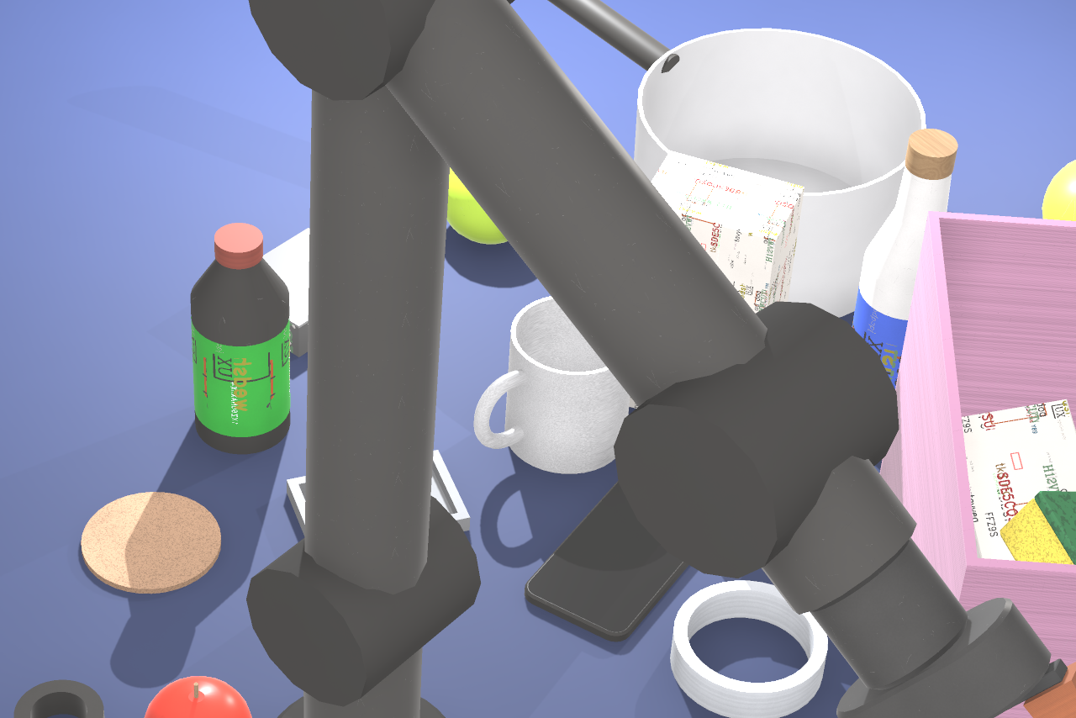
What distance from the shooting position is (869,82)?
1932 mm

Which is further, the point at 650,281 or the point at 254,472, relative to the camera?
the point at 254,472

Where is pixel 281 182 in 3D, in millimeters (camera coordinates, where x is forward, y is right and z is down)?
(1962, -187, -128)

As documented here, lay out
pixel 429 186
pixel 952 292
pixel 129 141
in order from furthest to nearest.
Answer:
pixel 129 141, pixel 952 292, pixel 429 186

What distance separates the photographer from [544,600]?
5.390 ft

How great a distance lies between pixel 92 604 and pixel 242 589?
9.1 centimetres

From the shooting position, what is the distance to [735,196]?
1.70 meters

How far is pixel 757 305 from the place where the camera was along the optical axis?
5.581ft

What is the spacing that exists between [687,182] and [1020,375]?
0.24 m

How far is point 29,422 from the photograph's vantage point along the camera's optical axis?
1.75 metres

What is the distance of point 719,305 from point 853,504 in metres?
0.10

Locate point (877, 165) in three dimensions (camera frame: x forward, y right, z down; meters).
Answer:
(1.957, 0.246, -0.140)

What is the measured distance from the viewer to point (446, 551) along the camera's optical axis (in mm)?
1413

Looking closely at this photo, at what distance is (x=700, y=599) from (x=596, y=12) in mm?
498

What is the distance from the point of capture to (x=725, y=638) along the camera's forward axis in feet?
5.37

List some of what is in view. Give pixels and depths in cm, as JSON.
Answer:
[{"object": "phone", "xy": [605, 572], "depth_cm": 166.4}]

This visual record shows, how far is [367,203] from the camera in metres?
1.22

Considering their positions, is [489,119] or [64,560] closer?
[489,119]
